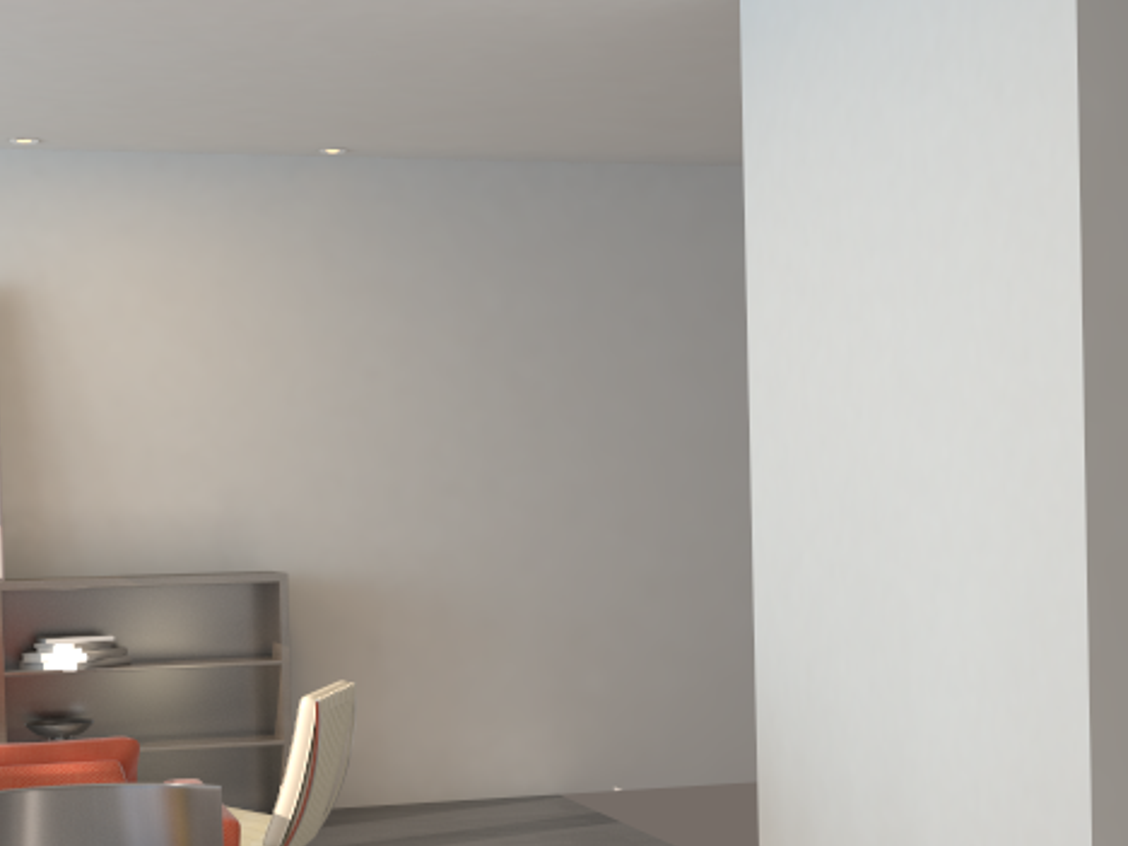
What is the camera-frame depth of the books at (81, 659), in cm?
954.2
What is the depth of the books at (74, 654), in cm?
954.0
